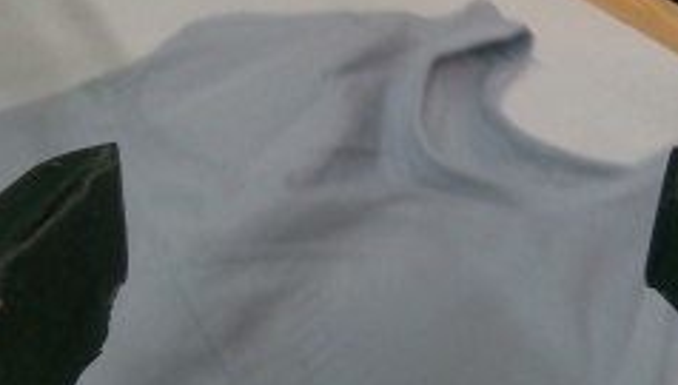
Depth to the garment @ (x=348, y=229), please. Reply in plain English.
Measured from the camera, the garment @ (x=348, y=229) is 0.25 meters away.
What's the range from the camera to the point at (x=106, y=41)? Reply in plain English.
The z-distance from the camera to the point at (x=106, y=41) is 0.37 meters.
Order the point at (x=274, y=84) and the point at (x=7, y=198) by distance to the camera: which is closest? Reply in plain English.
Of the point at (x=274, y=84) and the point at (x=7, y=198), the one in front from the camera's view is the point at (x=7, y=198).
